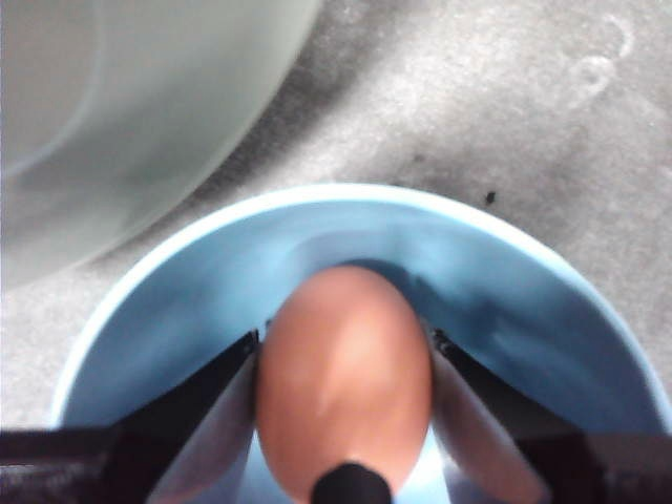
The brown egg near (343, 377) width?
4.0 cm

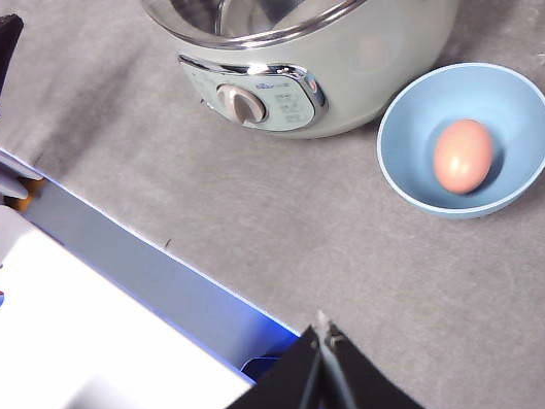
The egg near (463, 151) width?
4.2 cm

